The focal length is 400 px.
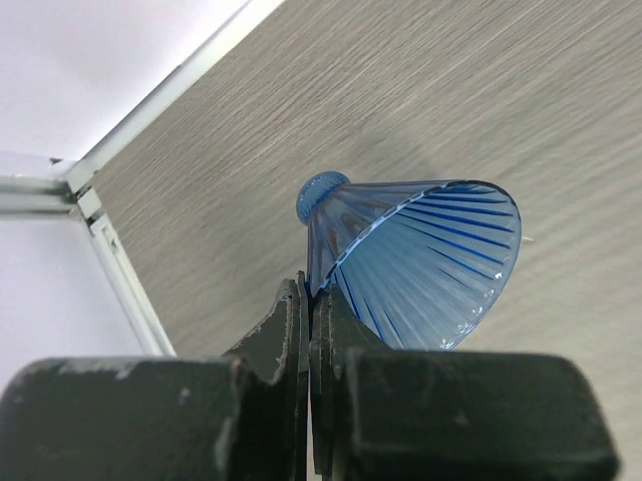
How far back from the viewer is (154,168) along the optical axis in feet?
1.086

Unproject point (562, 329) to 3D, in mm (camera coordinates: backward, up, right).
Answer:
(-233, -52, 144)

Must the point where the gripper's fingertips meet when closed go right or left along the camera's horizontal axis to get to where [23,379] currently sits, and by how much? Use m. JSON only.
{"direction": "left", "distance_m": 0.021}

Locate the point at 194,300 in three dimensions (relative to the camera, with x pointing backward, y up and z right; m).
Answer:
(-0.325, -0.048, -0.106)

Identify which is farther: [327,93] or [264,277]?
[264,277]

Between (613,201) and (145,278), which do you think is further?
(145,278)

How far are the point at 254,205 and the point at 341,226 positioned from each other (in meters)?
0.170

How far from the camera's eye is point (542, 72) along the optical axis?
0.230 meters

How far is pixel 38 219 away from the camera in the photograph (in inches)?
14.35

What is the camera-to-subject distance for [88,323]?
357 mm

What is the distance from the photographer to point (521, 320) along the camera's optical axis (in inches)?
9.49

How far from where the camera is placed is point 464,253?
0.566 ft

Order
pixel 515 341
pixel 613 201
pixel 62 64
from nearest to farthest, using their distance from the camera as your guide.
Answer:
pixel 613 201 → pixel 515 341 → pixel 62 64

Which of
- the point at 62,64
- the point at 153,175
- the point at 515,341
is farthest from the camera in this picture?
the point at 153,175

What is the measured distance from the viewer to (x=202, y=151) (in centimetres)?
31.4

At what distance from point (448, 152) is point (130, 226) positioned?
269 millimetres

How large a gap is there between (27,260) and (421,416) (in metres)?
0.405

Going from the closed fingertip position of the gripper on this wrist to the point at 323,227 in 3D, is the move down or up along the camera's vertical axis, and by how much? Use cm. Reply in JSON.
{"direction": "up", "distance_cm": 2.4}

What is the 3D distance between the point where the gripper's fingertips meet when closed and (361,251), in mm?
50

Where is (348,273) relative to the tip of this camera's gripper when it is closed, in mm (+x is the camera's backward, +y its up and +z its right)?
(-41, 4, 16)

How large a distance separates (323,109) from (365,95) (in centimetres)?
3.1

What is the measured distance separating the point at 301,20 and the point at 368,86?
0.237 ft

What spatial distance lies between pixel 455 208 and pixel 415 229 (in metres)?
0.020

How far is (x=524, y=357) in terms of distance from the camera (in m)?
0.034

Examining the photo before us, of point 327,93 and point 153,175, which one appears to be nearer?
point 327,93

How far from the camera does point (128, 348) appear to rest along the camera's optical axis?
37.7cm

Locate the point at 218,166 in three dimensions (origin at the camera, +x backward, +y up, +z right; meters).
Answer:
(-0.309, 0.060, -0.081)
